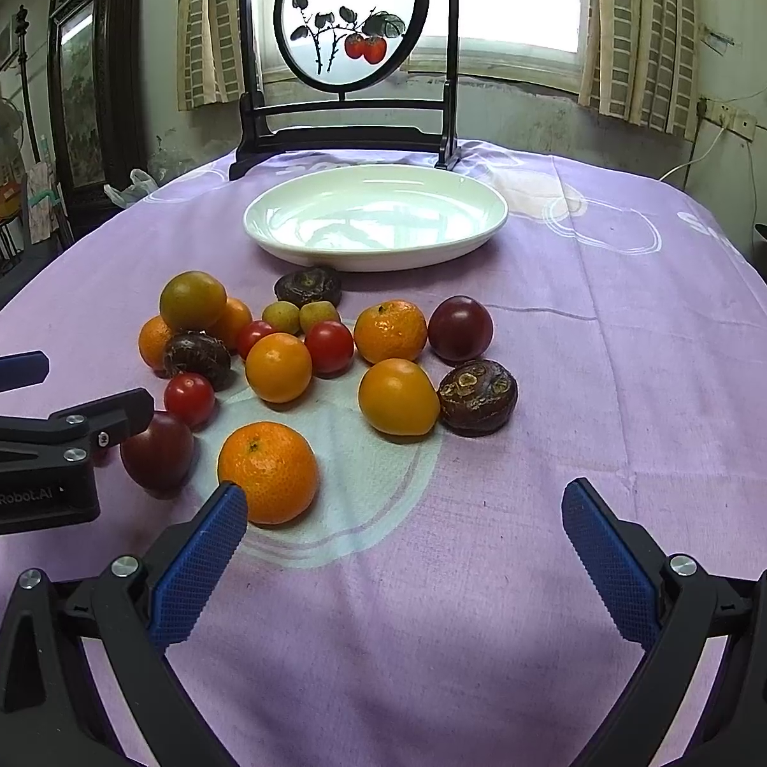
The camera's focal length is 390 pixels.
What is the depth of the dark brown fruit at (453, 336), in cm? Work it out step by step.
Actual span ≈ 3.9 cm
Edge pixels: (436, 354), (484, 306)
Apparent span = sqrt((484 - 436)^2 + (354 - 306)^2) = 68 px
Distance from the camera = focal length * actual span / apparent span = 390 * 3.9 / 68 = 22.4 cm
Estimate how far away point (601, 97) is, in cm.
67.9
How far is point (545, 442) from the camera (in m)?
0.195
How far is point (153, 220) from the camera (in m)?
0.416
